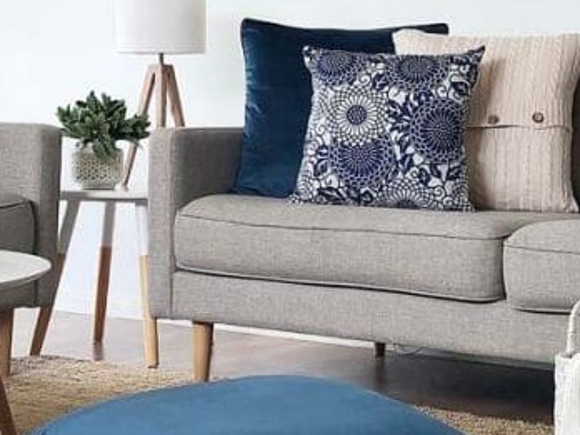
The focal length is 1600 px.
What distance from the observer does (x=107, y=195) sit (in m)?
4.38

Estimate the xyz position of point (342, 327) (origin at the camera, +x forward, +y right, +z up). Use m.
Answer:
(3.55, 0.12, -0.24)

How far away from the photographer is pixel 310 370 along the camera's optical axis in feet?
13.9

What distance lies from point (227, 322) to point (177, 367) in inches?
18.1

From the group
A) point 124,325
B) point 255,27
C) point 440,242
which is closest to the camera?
point 440,242

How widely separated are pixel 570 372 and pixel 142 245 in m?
2.43

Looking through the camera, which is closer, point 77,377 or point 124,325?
point 77,377

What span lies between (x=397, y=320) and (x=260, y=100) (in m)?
0.82

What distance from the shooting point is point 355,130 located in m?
3.76

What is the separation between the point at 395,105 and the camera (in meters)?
3.73

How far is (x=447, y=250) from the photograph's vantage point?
11.1 feet

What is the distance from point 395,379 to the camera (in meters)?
4.10

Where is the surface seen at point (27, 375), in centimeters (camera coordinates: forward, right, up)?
(397, -66, -40)

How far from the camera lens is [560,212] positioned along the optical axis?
3764 mm

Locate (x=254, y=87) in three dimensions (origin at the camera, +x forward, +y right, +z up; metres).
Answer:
(4.05, -0.09, 0.33)

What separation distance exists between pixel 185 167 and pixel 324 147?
0.35 m

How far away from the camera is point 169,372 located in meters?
4.07

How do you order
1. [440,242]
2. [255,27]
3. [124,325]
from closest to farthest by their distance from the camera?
[440,242], [255,27], [124,325]

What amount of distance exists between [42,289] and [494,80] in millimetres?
1240

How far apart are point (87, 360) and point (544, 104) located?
140cm

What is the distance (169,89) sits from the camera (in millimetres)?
4914

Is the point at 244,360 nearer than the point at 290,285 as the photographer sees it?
No
